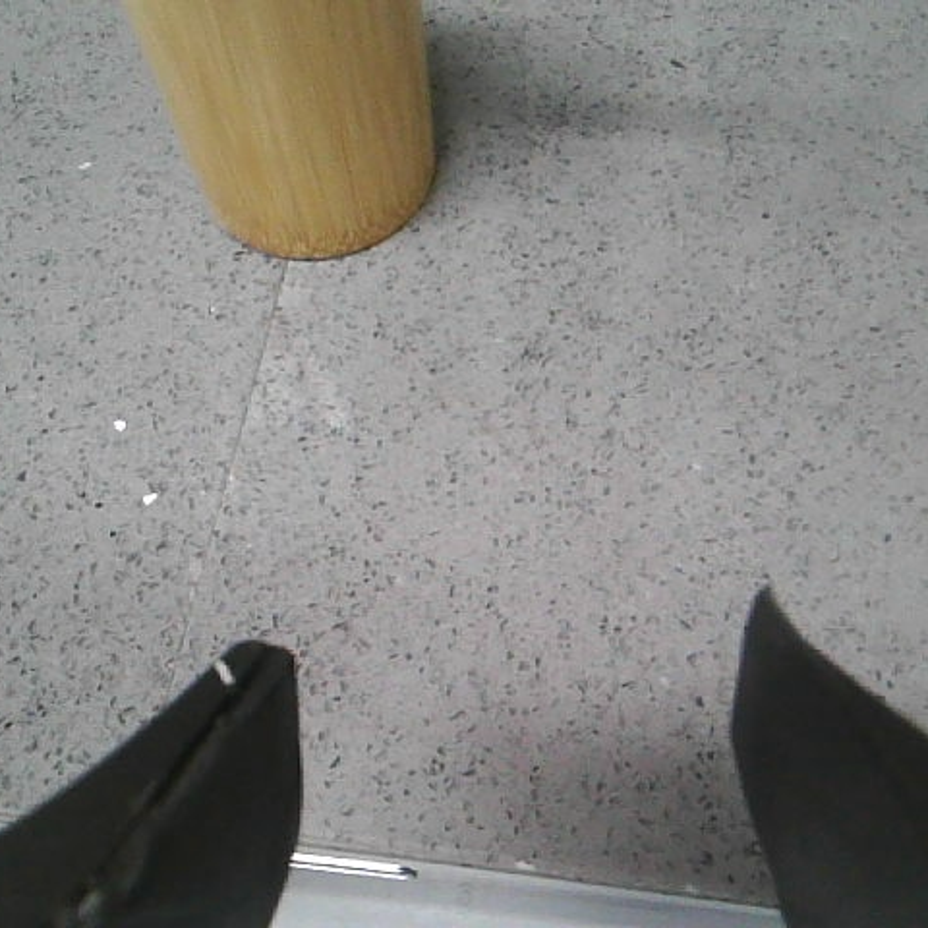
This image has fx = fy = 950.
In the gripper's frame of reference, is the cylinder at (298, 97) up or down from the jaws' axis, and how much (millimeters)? up: 67 mm
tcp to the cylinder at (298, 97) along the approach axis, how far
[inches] 7.0 in
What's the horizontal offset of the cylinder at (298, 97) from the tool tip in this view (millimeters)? left: 57 mm
